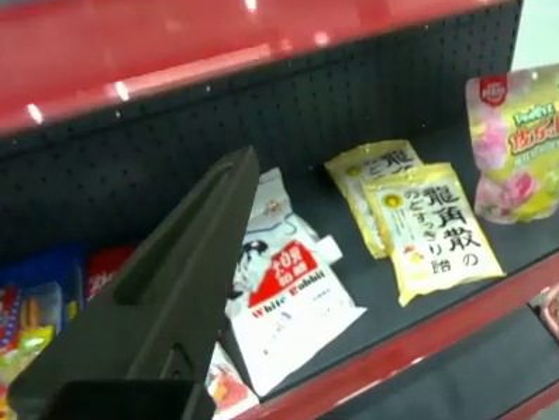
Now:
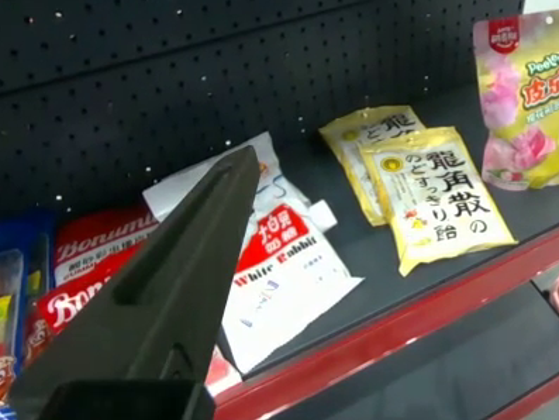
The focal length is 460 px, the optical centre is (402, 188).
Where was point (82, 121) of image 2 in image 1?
[112, 165]
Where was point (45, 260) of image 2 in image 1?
[79, 290]
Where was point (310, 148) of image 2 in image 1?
[317, 183]
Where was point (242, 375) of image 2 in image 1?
[260, 398]
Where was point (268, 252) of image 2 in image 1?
[281, 286]
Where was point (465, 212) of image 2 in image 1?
[458, 246]
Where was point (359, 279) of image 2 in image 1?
[363, 309]
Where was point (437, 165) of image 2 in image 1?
[433, 201]
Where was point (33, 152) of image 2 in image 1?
[68, 194]
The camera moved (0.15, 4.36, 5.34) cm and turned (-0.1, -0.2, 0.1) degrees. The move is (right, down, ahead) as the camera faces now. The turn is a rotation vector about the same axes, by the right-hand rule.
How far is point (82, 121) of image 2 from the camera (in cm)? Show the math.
In image 1: (112, 165)
Lens distortion: small
With the camera's turn undone = (112, 165) rotated by (0.1, 0.2, -0.1) degrees = (114, 165)
Shift in y = 165 - 121 = 44 px
Pixels from centre = 165 - 188 = -23 px
Depth = (focal length * move down - pixels from centre * move ahead) / shift = (460 * 4.36 - (-23) * 5.34) / 44 = (2005.6 - (-122.82)) / 44 = 2128.42 / 44 = 48.4 cm
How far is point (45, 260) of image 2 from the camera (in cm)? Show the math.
In image 1: (79, 290)
Lens distortion: small
With the camera's turn undone = (79, 290) rotated by (0.1, 0.2, -0.1) degrees = (82, 289)
Shift in x = 82 - 45 = 37 px
Pixels from centre = 82 - 402 = -320 px
Depth = (focal length * move right - pixels from centre * move ahead) / shift = (460 * 0.15 - (-320) * 5.34) / 37 = (69 - (-1708.8)) / 37 = 1777.8 / 37 = 48.0 cm
